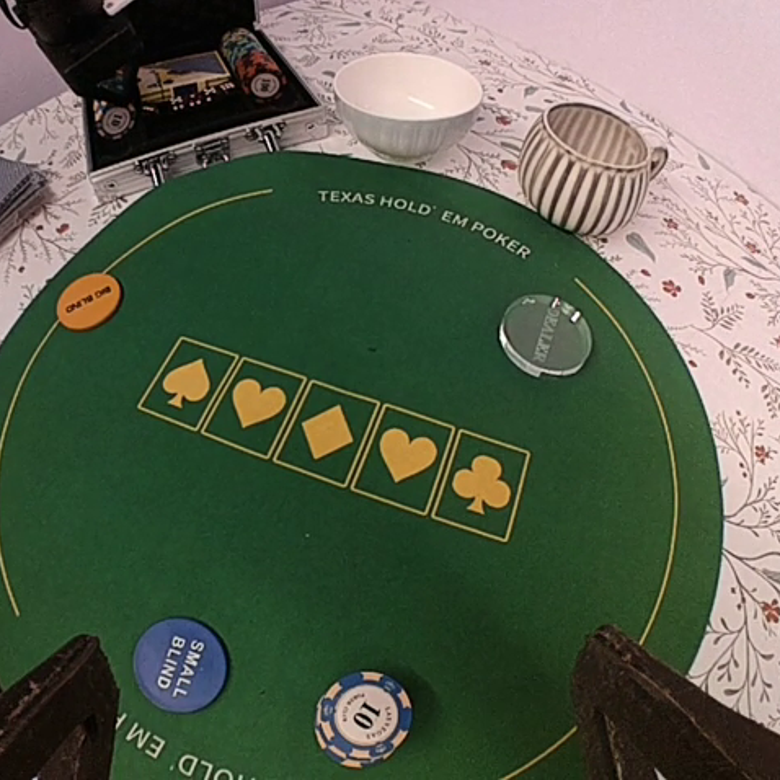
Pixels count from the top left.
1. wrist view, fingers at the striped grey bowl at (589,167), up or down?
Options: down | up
up
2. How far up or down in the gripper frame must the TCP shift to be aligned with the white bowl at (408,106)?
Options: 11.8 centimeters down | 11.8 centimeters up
11.8 centimeters up
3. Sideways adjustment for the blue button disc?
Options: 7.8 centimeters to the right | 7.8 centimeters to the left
7.8 centimeters to the left
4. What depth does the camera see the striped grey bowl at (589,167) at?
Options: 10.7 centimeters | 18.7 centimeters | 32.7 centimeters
32.7 centimeters
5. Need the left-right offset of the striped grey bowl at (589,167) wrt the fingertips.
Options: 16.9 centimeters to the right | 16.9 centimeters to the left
16.9 centimeters to the right
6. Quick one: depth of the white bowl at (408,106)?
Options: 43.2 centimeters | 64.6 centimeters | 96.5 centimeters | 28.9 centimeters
43.2 centimeters
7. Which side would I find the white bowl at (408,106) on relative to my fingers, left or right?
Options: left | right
right
